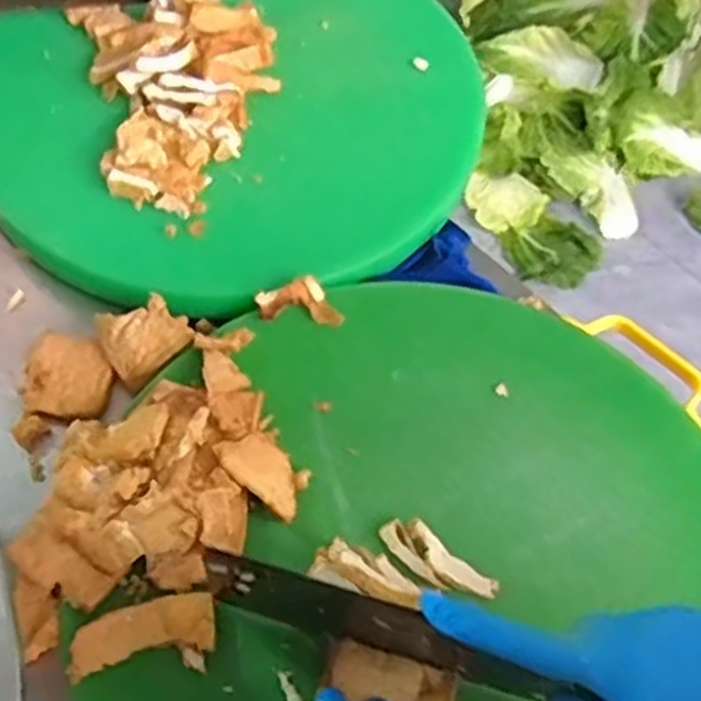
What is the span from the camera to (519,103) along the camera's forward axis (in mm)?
1908

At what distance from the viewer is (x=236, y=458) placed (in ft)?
1.697

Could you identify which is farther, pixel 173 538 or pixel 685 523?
pixel 685 523

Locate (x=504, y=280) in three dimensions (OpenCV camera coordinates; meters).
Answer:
(0.111, -0.050, 0.660)

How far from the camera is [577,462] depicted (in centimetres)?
56.4

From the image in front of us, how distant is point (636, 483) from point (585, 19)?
164.1 cm

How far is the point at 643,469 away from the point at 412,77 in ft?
1.164

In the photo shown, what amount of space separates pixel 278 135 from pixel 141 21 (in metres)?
0.148

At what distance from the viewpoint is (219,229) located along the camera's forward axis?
63.3cm

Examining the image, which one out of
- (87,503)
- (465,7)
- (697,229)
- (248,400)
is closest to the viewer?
(87,503)

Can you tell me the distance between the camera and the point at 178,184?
0.637 metres

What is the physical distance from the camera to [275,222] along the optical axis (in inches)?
25.40

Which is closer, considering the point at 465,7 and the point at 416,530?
the point at 416,530

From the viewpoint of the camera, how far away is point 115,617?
0.467 m

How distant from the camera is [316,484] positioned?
54.0cm

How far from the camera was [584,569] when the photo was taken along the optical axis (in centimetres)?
52.2

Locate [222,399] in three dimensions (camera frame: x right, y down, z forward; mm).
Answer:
(-82, 31, 551)

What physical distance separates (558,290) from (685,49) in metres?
0.627

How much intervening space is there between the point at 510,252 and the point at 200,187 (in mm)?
1200

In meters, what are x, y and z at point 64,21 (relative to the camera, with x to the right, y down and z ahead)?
(-0.238, -0.272, 0.736)

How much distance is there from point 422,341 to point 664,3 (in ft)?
5.330

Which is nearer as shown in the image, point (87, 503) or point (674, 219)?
point (87, 503)

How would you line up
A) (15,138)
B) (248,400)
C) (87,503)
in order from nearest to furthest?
(87,503) → (248,400) → (15,138)
